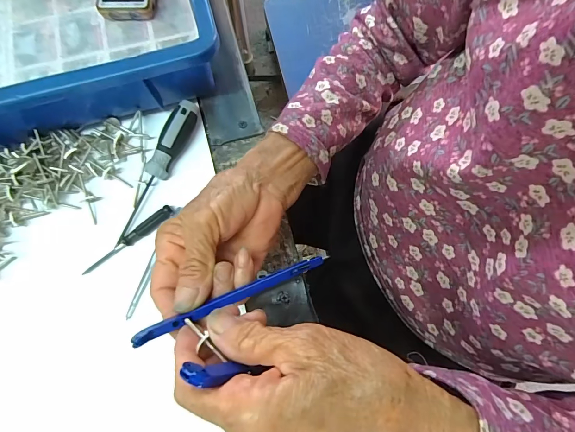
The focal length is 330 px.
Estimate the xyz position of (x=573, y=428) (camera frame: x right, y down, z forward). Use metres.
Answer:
(0.160, 0.119, 0.186)

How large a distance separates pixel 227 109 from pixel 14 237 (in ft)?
0.749

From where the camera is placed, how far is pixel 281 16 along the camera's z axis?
1.037 meters

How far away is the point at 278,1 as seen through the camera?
1066 mm

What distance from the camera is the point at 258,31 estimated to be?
47.21 inches

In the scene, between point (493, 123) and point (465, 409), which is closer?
point (465, 409)

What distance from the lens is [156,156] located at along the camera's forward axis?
29.9 cm

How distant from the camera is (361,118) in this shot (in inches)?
11.59

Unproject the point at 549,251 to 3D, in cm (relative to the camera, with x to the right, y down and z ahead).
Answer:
(14.1, 1.9, 17.8)

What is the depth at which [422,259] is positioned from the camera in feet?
0.904

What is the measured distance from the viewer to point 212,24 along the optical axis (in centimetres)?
26.9

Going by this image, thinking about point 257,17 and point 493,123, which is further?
point 257,17

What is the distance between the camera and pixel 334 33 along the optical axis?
40.61 inches

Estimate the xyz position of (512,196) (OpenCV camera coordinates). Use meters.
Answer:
(0.135, -0.012, 0.199)

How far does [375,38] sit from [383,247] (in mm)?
180

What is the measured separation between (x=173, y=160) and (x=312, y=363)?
236 millimetres

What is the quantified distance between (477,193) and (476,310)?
0.087 meters

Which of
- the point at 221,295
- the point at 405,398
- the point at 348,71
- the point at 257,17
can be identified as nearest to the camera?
the point at 405,398

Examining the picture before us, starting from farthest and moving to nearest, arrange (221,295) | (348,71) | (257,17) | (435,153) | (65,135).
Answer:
(257,17)
(65,135)
(348,71)
(435,153)
(221,295)

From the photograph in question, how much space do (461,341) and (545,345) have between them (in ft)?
0.208

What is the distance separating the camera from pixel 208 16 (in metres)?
0.269

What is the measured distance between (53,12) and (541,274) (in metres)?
0.500

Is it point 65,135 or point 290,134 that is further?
point 65,135
